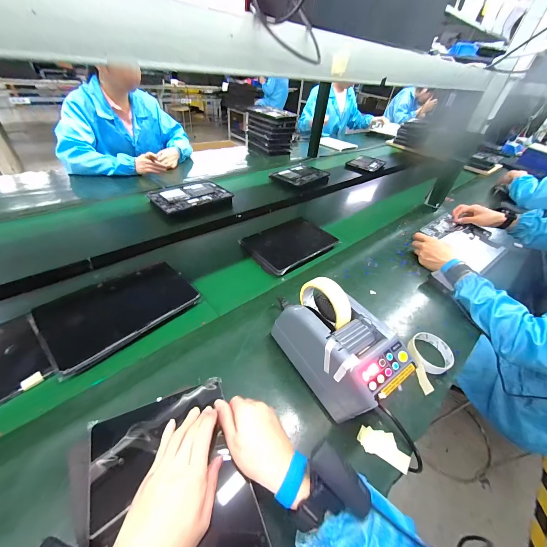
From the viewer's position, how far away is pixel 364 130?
2.165 m

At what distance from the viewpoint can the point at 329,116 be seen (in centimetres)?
201.5

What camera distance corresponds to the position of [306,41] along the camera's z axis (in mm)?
306

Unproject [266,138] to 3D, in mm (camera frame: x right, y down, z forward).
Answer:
(-37, -742, 1373)

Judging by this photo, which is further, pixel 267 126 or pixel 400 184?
pixel 400 184

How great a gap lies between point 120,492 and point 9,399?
0.824 feet

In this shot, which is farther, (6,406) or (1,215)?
(1,215)

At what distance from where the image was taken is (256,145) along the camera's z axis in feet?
4.749

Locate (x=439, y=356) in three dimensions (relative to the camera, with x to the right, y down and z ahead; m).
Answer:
(0.351, 0.176, 0.527)

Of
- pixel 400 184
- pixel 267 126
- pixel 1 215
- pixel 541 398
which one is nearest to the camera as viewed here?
pixel 541 398

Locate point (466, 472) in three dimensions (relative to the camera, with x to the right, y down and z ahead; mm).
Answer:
(771, 793, 993)

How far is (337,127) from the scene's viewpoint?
82.15 inches

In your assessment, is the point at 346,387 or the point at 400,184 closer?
the point at 346,387

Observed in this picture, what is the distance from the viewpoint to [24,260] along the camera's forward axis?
0.733 meters

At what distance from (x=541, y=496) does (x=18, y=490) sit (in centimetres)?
159.7

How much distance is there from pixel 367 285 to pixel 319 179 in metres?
0.648

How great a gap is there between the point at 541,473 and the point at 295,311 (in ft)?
4.365

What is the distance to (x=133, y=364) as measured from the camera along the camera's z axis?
0.424 meters

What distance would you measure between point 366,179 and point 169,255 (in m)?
1.075

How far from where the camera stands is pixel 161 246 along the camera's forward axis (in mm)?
720

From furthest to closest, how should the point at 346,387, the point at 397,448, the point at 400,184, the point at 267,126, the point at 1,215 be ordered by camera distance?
the point at 400,184 → the point at 267,126 → the point at 1,215 → the point at 397,448 → the point at 346,387

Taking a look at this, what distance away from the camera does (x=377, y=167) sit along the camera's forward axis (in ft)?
4.682

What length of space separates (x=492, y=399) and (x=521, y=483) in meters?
0.590
